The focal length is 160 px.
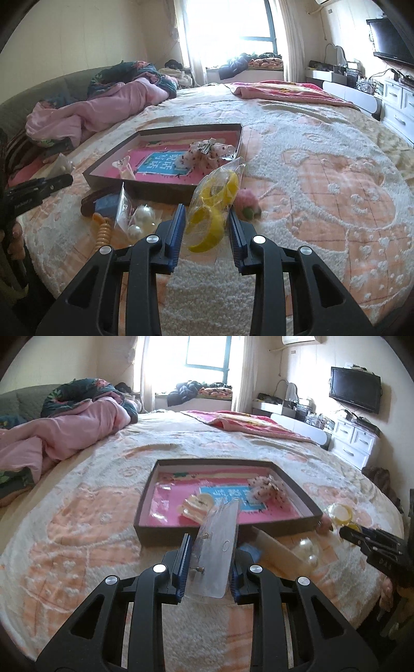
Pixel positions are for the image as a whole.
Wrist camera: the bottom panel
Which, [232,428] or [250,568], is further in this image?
[232,428]

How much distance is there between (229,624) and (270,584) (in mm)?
109

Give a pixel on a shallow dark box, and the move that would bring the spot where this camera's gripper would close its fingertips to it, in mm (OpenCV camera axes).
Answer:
(168,533), offset (-48, 6, 64)

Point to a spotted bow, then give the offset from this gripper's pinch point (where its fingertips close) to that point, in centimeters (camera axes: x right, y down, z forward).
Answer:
(269, 488), offset (12.4, -5.8, 16.8)

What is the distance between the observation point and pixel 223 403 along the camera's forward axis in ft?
8.33

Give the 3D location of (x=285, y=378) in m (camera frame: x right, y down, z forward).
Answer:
(1.465, -2.263, 2.037)

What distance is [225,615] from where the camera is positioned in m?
0.14

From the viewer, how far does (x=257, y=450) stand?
1.977 ft

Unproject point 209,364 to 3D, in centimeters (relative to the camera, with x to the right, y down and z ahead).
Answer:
(5.5, -290.1, 245.4)

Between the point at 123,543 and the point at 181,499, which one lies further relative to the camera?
the point at 181,499

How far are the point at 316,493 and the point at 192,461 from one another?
1.128ft

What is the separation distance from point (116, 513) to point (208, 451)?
0.38m

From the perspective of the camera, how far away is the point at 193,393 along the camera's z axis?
7.620ft

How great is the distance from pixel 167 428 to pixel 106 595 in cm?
89.8

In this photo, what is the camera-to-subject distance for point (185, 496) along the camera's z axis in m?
0.30

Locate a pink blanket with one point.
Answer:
(245, 424)

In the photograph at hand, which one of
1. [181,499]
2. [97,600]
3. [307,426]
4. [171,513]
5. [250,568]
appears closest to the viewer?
[97,600]

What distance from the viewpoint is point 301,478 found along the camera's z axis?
428 mm

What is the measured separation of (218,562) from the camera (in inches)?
3.88

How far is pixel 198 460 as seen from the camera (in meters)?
0.38

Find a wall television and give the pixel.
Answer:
[355, 389]
